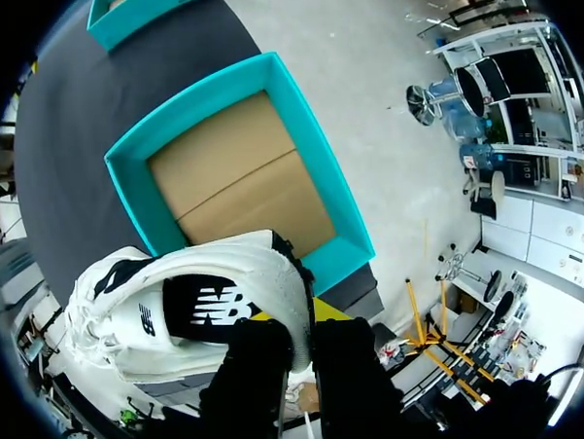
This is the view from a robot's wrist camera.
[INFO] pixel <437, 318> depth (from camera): 1.7 metres
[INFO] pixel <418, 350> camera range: 1.3 metres
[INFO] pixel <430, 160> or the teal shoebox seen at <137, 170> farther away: Pixel <430, 160>
